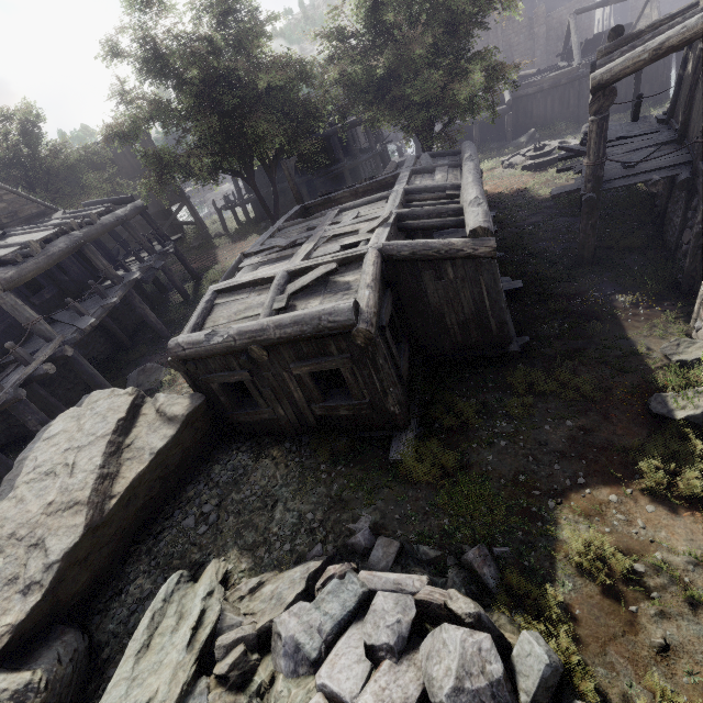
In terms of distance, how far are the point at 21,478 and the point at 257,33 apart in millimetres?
21417

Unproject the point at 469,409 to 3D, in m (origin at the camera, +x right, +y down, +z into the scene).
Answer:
(2.47, 1.21, 7.35)

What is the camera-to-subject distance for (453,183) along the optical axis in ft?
34.8

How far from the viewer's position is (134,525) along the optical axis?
7.18 m

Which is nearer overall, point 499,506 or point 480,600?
point 480,600

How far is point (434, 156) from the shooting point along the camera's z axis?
14.0m

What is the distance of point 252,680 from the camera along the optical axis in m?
4.41

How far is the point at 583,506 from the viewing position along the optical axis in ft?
17.8

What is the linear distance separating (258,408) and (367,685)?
557 cm

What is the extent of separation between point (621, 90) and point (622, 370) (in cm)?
2861

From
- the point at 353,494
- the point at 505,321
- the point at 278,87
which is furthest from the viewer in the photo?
the point at 278,87

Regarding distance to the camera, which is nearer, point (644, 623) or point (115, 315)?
point (644, 623)

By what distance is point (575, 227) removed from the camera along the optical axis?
42.9 ft

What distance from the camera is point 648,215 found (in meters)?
11.9

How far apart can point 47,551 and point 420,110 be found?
682 inches

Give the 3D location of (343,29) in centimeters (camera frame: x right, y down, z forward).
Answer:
(-37, -1463, 1595)

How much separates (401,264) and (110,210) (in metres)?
15.6

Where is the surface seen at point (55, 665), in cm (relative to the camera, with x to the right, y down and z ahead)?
(-414, 438, 491)

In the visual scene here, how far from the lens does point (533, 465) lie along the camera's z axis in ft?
20.3

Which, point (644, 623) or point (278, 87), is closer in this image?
point (644, 623)

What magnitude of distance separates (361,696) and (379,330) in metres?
5.13

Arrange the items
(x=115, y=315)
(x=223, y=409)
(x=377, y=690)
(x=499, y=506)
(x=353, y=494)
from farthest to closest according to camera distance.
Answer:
(x=115, y=315) > (x=223, y=409) > (x=353, y=494) > (x=499, y=506) > (x=377, y=690)

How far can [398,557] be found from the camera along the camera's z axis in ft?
17.9
